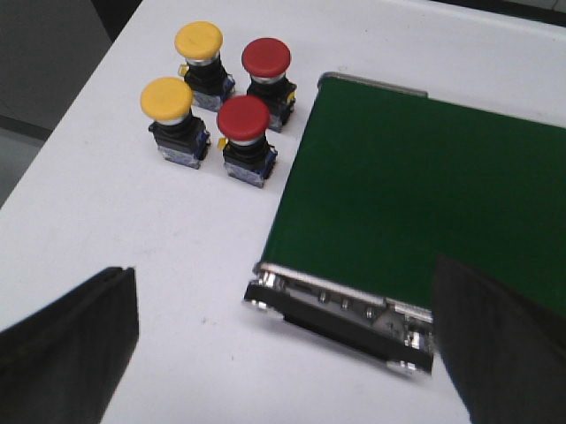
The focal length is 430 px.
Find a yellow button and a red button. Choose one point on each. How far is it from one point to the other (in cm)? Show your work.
Yellow button: pixel (165, 101), depth ≈ 31.5 cm
Red button: pixel (266, 57), depth ≈ 33.1 cm
Gap in the image plane ≈ 8.1 cm
Depth gap = 33.1 − 31.5 = 1.6 cm
Total distance = √(gap in the image plane² + depth gap²) = √(8.1² + 1.6²) = 8.3 cm
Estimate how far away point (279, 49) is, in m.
0.335
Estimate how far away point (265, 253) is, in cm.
26.9
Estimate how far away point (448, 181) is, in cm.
28.6
